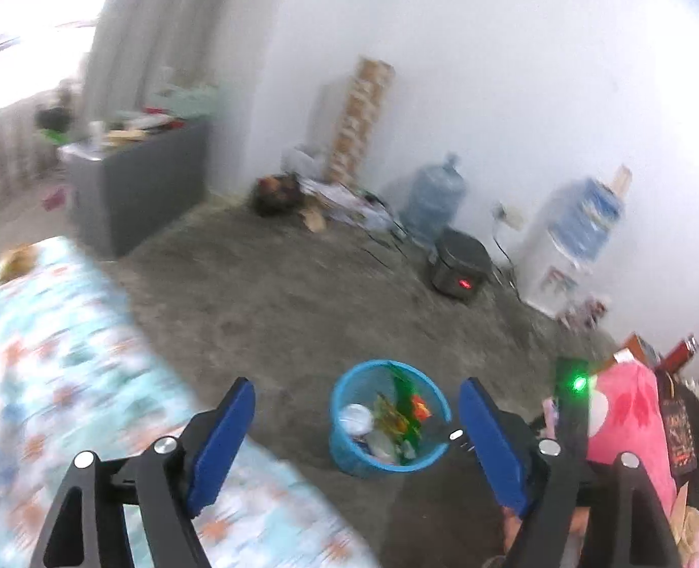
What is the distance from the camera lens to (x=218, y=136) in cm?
120.8

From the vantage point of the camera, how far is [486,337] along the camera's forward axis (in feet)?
3.83

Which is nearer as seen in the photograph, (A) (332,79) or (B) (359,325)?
(B) (359,325)

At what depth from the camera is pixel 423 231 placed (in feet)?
5.01

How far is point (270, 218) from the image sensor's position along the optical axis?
1366 millimetres

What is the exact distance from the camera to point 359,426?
571 mm

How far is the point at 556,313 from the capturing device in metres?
1.44

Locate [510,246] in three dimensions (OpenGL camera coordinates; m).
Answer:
(0.900, 0.224, -1.587)

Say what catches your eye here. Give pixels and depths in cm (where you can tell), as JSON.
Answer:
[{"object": "floral blue bedspread", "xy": [49, 369]}, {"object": "white bottle", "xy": [354, 416], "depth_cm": 58.1}, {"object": "water dispenser", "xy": [571, 252]}, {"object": "water jug", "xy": [434, 204]}, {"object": "grey cabinet", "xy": [135, 196], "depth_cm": 89.4}, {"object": "round blue mesh trash basket", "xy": [353, 458]}]

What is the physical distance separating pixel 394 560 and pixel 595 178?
179.9 cm

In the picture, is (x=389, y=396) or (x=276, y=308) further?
(x=276, y=308)

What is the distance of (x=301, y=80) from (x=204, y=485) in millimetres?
1644

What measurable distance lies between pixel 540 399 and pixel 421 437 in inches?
27.88

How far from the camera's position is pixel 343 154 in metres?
1.50

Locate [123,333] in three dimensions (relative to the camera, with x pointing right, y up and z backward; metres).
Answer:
(-0.226, -0.046, -0.250)

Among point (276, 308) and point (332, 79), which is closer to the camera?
point (276, 308)

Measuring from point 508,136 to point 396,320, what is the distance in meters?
1.08

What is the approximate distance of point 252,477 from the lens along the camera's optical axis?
197mm
